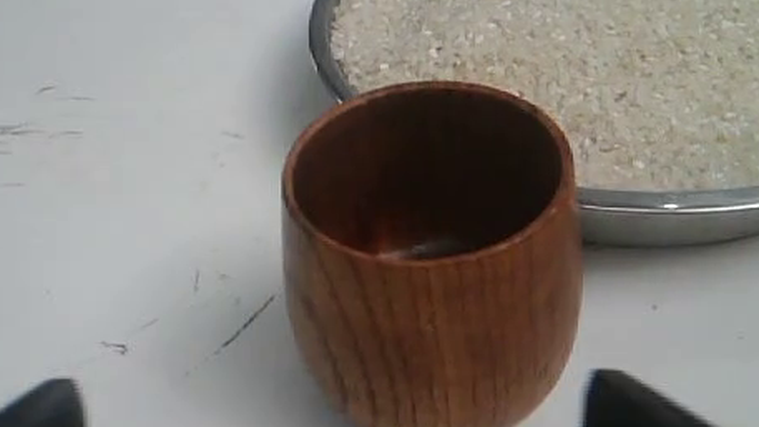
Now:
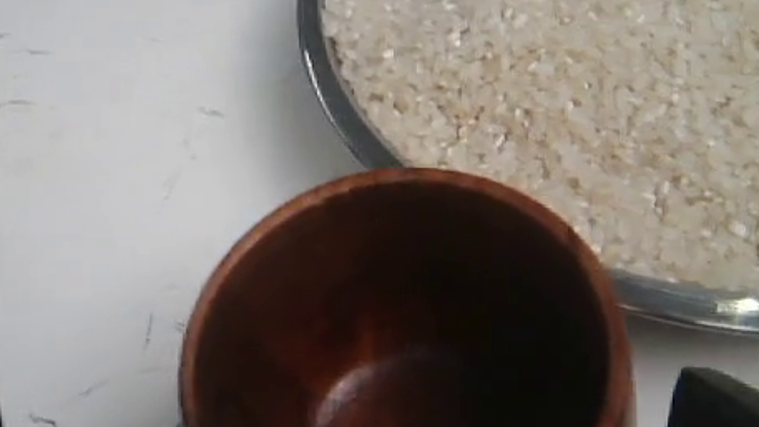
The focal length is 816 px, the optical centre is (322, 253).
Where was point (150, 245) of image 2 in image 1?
[191, 222]
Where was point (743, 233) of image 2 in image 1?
[641, 166]
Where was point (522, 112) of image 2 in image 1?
hidden
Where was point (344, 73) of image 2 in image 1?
[350, 81]
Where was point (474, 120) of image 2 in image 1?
hidden
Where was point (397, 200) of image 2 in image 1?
[414, 108]
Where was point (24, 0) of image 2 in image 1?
[67, 64]
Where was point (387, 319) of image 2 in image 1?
[399, 223]
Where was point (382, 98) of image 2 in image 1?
hidden
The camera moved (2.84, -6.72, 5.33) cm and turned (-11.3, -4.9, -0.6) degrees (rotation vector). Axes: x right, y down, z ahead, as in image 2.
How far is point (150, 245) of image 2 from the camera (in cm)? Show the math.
Same point in image 1: (191, 222)
Lens distortion: small
Corrected for the turn = (191, 222) rotated by (11.3, 4.9, 0.6) degrees = (261, 57)
Parallax in y = 57 - 245 = -188 px
Pixels from centre = 57 - 253 = -196 px
Depth = (focal length * move down - pixels from centre * move ahead) / parallax = (816 * (-6.72) - (-196) * 5.33) / (-188) = (-5483.52 - (-1044.68)) / (-188) = -4438.84 / (-188) = 23.6 cm
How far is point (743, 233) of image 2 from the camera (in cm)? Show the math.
Same point in image 1: (641, 166)
Lens distortion: small
Corrected for the turn = (641, 166) rotated by (11.3, 4.9, 0.6) degrees = (742, -5)
Parallax in y = -5 - 233 = -238 px
Pixels from centre = -5 - 253 = -258 px
Depth = (focal length * move down - pixels from centre * move ahead) / parallax = (816 * (-6.72) - (-258) * 5.33) / (-238) = (-5483.52 - (-1375.14)) / (-238) = -4108.38 / (-238) = 17.3 cm
